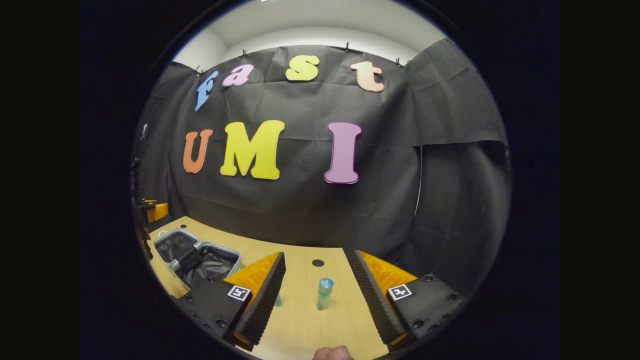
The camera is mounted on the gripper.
What's the distance from my viewpoint to the surface at column 313, row 192 (centimetres)?

83.4 cm.

What's the distance from my viewpoint to the surface at column 295, row 155 (centimetres)?

79.6 cm.

What's the distance from my viewpoint to the surface at column 276, row 175 (centimetres)?

82.8 cm.

